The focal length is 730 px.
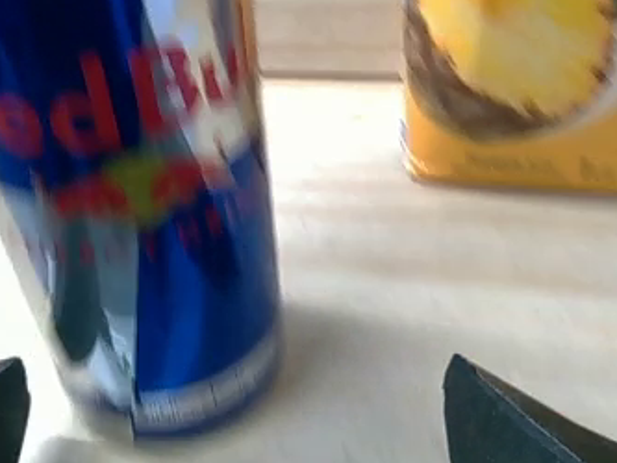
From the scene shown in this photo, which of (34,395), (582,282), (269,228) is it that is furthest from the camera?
(582,282)

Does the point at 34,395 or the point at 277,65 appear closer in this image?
the point at 34,395

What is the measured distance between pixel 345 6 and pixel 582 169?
0.105 meters

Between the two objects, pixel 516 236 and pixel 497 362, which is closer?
pixel 497 362

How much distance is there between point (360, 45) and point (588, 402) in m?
0.159

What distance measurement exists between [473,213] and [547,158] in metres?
0.025

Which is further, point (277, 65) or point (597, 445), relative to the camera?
point (277, 65)

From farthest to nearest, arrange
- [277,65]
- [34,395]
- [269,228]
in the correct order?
[277,65], [34,395], [269,228]

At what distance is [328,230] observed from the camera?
207mm

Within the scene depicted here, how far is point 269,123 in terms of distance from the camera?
10.05 inches

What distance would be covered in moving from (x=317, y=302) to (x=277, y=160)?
2.68 inches

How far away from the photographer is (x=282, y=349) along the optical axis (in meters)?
0.171

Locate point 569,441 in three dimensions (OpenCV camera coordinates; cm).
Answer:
(3.5, 2.8, 9.8)

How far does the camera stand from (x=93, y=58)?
0.097m

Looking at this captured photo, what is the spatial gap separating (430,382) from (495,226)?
6.0cm

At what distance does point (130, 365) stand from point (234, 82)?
56 millimetres

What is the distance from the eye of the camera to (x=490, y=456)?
0.119m

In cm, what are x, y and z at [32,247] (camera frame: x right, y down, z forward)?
(-4.6, 0.3, 11.8)

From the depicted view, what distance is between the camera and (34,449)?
0.151 meters

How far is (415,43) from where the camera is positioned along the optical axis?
0.205m

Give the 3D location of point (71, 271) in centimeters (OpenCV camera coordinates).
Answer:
(-3.9, 0.7, 11.8)

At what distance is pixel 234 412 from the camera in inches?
5.96

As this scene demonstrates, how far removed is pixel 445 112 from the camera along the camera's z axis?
207 mm
